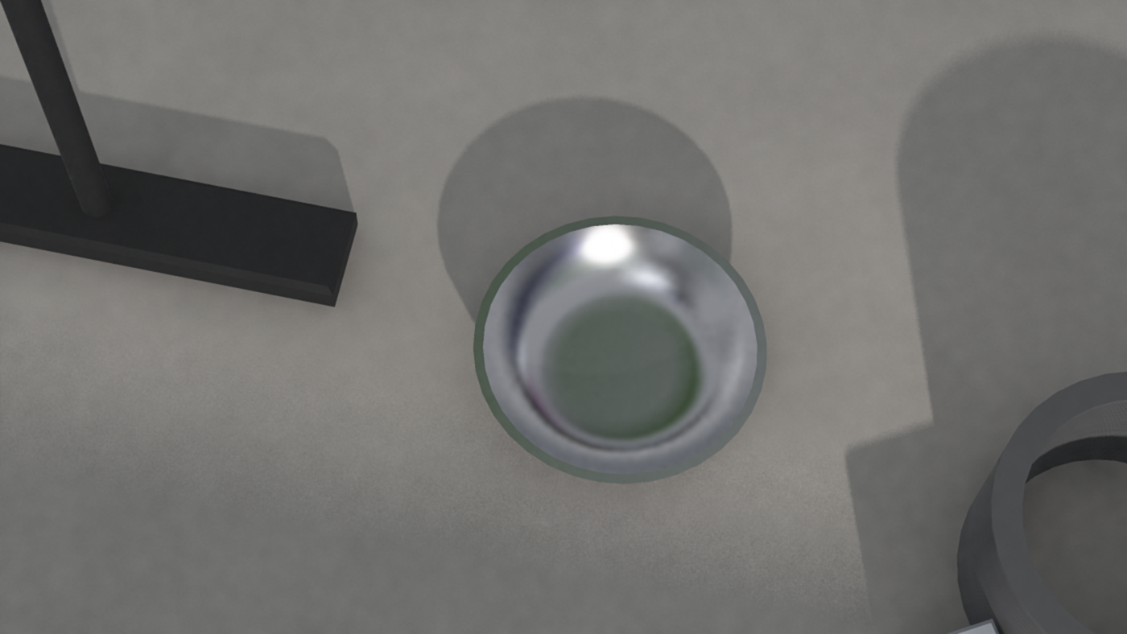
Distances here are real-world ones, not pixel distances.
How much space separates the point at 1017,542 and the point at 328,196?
0.803 ft

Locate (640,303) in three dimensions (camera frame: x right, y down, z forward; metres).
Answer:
(0.024, -0.004, 0.645)

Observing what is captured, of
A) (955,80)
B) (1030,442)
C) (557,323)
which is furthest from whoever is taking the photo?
(955,80)

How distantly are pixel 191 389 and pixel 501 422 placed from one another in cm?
9.9

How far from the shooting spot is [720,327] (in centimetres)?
63.7

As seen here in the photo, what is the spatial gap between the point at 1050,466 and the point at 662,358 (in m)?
0.122

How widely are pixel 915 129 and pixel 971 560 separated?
15.7cm

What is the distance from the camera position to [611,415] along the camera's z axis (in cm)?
62.9

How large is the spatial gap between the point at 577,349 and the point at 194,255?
123 millimetres

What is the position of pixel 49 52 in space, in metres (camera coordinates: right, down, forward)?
(-0.141, -0.072, 0.561)

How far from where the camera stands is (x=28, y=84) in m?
0.678

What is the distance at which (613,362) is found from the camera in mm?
636

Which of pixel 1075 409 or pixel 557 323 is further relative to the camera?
pixel 557 323

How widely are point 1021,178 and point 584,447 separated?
0.175 m

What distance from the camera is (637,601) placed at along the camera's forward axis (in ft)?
1.994

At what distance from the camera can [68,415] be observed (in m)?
0.628

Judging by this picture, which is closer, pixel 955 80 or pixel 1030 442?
pixel 1030 442

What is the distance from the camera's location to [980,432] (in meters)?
0.634

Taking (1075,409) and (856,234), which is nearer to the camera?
(1075,409)

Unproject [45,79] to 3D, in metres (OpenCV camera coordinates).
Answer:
(-0.144, -0.066, 0.571)

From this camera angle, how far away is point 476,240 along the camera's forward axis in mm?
658

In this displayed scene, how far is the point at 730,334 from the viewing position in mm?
634

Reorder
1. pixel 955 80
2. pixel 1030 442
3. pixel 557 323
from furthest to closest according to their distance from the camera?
1. pixel 955 80
2. pixel 557 323
3. pixel 1030 442
